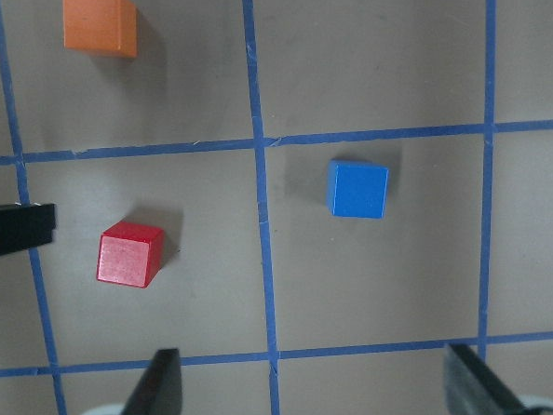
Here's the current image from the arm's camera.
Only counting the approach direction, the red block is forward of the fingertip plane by 250 millimetres.
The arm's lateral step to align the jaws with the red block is 153 millimetres to the left.
